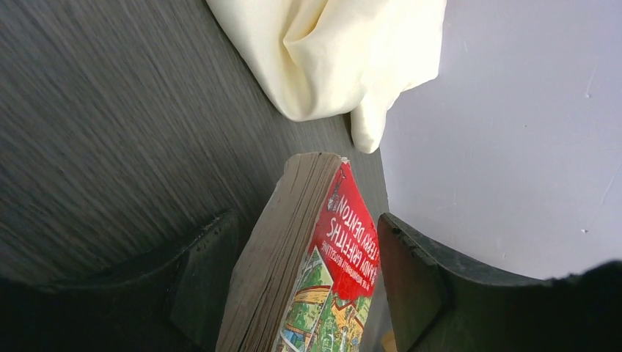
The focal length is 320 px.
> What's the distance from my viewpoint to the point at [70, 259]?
9.2 cm
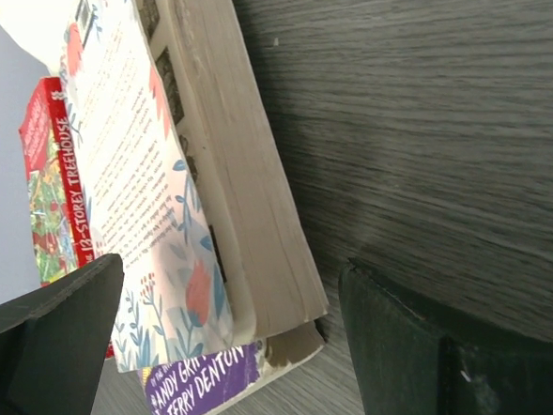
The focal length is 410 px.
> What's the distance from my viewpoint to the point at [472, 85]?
12.8 cm
